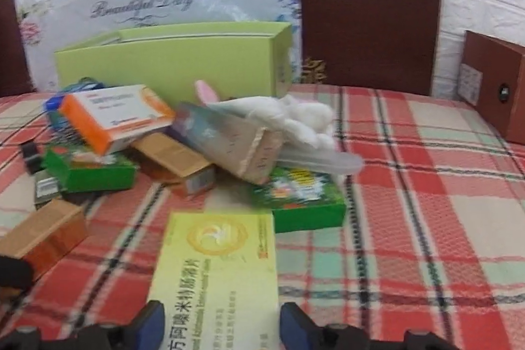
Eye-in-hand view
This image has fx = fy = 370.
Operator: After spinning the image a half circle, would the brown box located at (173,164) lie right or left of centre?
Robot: right
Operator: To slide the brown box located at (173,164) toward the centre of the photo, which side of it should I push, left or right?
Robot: left
